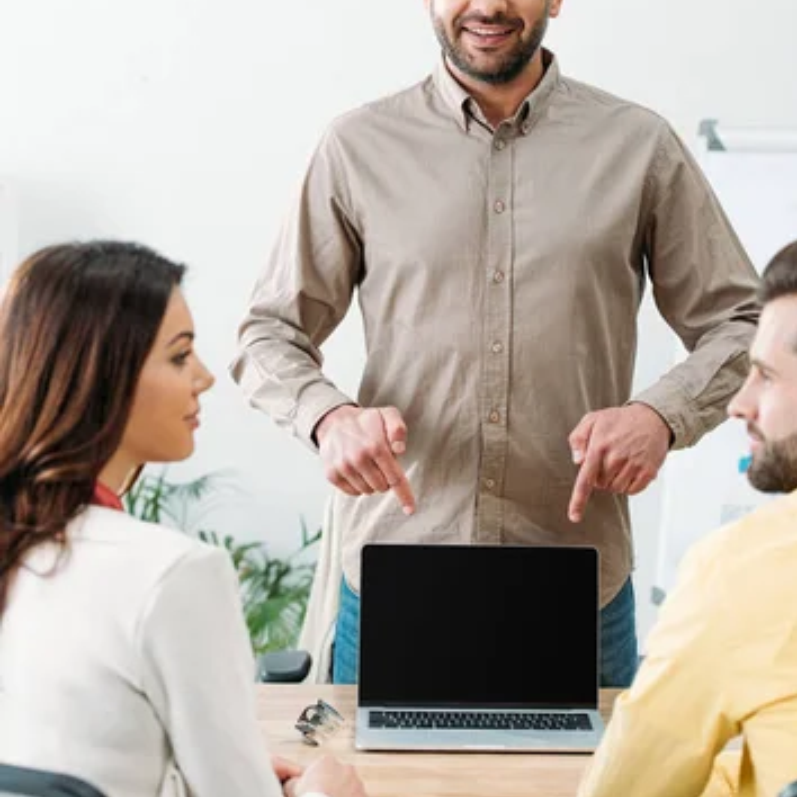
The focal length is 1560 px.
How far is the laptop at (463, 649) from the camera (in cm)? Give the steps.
Endpoints: (358, 649), (599, 649)
Actual span ≈ 29.6 cm
Apparent span = 599 - 358 = 241 px
Depth = focal length · actual span / apparent span = 1560 · 29.6 / 241 = 191.6 cm
